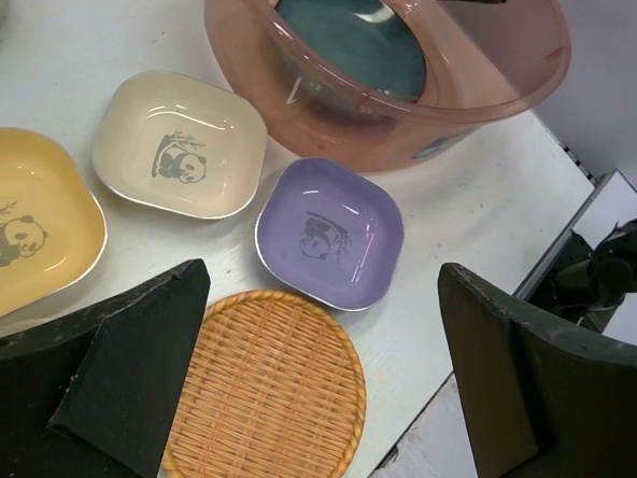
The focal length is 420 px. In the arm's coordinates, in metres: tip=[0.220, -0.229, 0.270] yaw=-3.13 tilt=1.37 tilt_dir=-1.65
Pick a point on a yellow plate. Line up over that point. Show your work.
Yellow plate: pixel (54, 233)
Going straight down, the gripper lands at: (214, 363)
Offset right in the picture ≈ -0.142 m
Offset up in the picture ≈ 0.095 m
Picture right, in the arm's axes = (cos(yaw), sin(yaw)) = (cos(-3.13), sin(-3.13)) = (-1.000, -0.012)
Picture up, in the arm's axes = (-sin(yaw), cos(yaw)) = (0.012, -1.000)
Move = offset right × picture right + offset up × picture up = -0.142 × (-1.000, -0.012) + 0.095 × (0.012, -1.000) = (0.143, -0.093) m
Target = tip + move = (0.220, -0.229) + (0.143, -0.093) = (0.363, -0.322) m
Length of the move = √(0.143² + (-0.093)²) = 0.171 m
Lined up before the move (within 0.02 m)? 0.171 ≥ 0.02, so no
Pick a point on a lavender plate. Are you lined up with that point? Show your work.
Lavender plate: pixel (328, 227)
Going straight down, the gripper lands at: (214, 363)
Offset right in the picture ≈ 0.102 m
Offset up in the picture ≈ 0.146 m
Picture right, in the arm's axes = (cos(yaw), sin(yaw)) = (cos(-3.13), sin(-3.13)) = (-1.000, -0.012)
Picture up, in the arm's axes = (-sin(yaw), cos(yaw)) = (0.012, -1.000)
Move = offset right × picture right + offset up × picture up = 0.102 × (-1.000, -0.012) + 0.146 × (0.012, -1.000) = (-0.100, -0.147) m
Target = tip + move = (0.220, -0.229) + (-0.100, -0.147) = (0.120, -0.376) m
Length of the move = √((-0.100)² + (-0.147)²) = 0.178 m
Lined up (within 0.02 m)? 0.178 ≥ 0.02, so no
